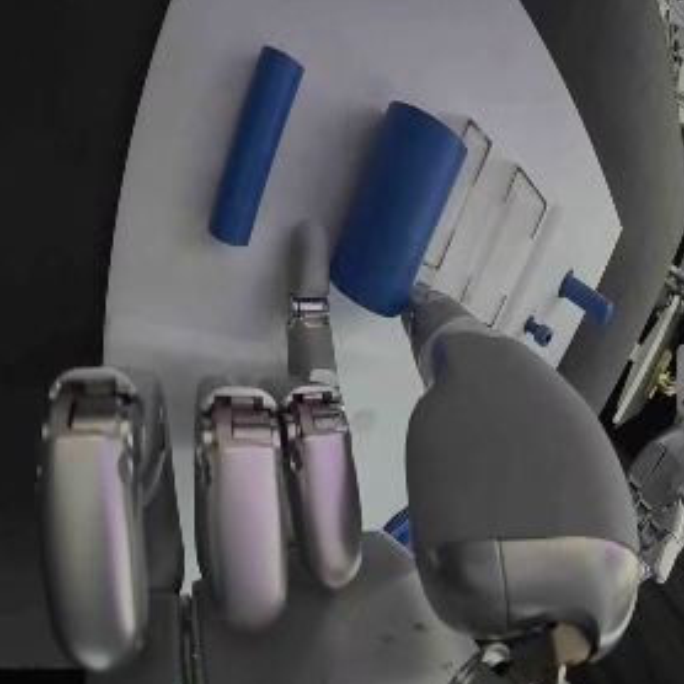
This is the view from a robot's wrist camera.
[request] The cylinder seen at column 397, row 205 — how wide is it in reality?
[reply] 1.2 inches
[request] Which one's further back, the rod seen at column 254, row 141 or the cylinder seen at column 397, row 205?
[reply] The cylinder
